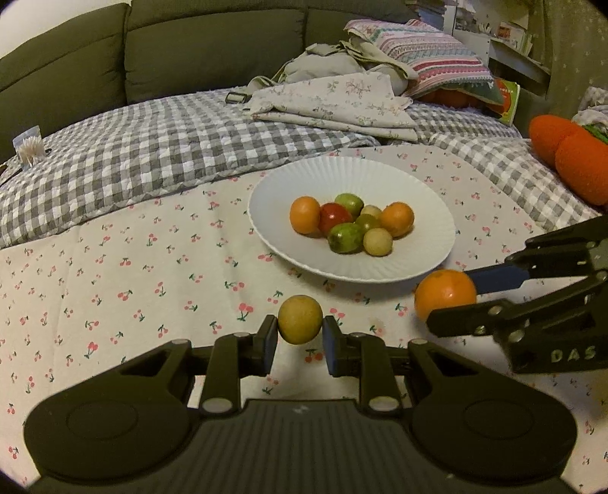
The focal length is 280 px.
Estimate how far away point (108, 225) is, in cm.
31.7
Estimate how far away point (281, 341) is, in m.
0.215
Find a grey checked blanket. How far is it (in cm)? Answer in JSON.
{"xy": [152, 148], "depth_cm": 35.6}
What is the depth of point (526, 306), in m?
0.100
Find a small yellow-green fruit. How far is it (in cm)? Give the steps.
Location: (300, 319)
Edges: (300, 295), (300, 344)
Span in the image = 344 - 295 = 49 px
Physical span ≈ 2.7 cm
Depth = focal length · physical span / span in the image = 280 · 2.7 / 49 = 15.4 cm
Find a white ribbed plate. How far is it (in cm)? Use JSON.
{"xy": [418, 213], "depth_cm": 29.8}
